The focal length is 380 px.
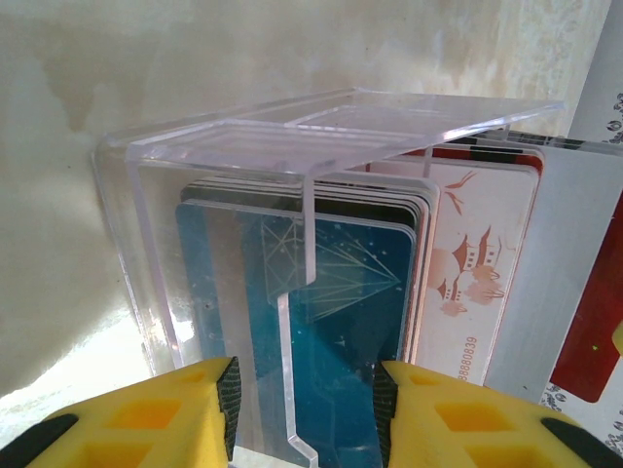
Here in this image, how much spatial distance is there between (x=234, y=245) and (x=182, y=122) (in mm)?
34

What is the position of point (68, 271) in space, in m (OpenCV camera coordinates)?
(-0.053, 0.008, 0.085)

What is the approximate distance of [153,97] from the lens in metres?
0.087

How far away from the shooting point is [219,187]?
0.084 metres

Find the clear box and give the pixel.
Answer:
(243, 146)

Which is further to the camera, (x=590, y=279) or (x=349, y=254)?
(x=590, y=279)

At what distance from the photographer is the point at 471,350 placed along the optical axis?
0.113m

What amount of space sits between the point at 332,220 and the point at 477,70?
0.631 ft

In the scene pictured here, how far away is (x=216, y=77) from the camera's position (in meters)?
0.097

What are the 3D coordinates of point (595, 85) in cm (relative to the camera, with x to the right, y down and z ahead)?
(38.2, -20.0, 49.9)

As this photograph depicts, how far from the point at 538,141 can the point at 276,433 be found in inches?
4.23

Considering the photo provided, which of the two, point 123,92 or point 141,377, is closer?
point 123,92

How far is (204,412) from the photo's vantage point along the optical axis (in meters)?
0.066

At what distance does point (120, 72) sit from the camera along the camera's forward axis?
0.080 meters

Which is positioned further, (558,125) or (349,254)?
(558,125)

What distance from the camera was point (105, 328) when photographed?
0.095 meters

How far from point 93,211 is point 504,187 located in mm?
96

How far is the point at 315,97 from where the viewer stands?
125 mm
